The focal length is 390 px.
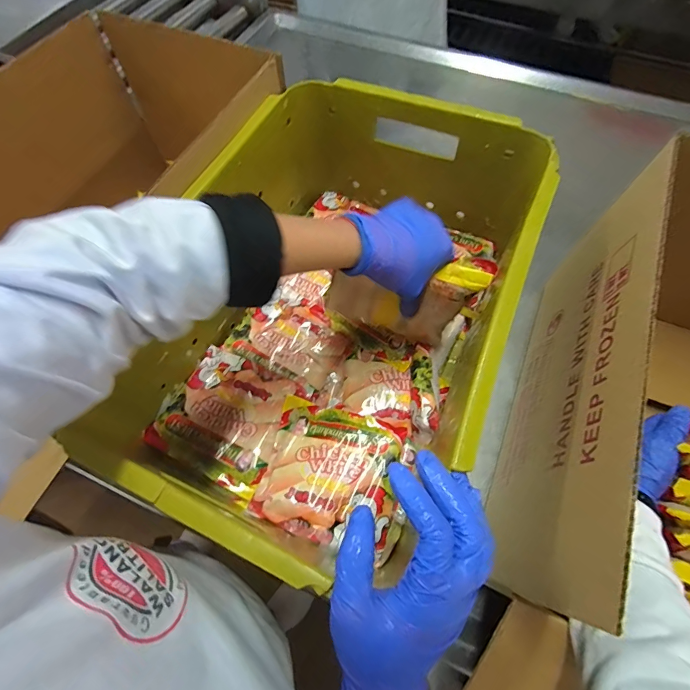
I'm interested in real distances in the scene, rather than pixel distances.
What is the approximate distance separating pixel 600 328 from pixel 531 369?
0.164 m

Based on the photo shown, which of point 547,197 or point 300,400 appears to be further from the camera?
point 300,400

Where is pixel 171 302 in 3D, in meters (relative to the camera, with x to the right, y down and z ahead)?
(-0.124, -0.031, 0.276)

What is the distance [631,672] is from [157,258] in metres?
0.432

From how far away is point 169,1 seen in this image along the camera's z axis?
105.5 cm

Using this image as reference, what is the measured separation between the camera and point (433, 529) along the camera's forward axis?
0.770 ft

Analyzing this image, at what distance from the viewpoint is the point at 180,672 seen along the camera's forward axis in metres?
0.209

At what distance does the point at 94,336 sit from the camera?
9.19 inches

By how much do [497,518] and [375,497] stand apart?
0.140 meters

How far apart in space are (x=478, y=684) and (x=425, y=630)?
230 millimetres

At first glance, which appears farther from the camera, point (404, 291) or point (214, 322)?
point (214, 322)

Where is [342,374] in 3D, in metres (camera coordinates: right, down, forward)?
(-0.004, 0.040, 0.540)

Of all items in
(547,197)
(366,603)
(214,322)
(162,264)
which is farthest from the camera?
(214,322)

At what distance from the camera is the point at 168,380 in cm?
49.2

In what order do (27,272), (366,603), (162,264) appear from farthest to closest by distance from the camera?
(162,264), (366,603), (27,272)

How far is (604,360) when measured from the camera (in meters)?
0.345

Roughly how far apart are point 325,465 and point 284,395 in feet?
0.353

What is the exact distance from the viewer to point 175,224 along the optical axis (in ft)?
0.886

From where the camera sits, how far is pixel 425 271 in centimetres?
38.3

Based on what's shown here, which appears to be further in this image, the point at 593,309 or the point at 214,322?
the point at 214,322

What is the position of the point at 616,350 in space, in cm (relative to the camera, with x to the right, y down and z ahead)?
(22.7, 0.4, 33.3)

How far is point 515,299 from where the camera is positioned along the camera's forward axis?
337 mm

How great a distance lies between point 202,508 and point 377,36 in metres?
1.184
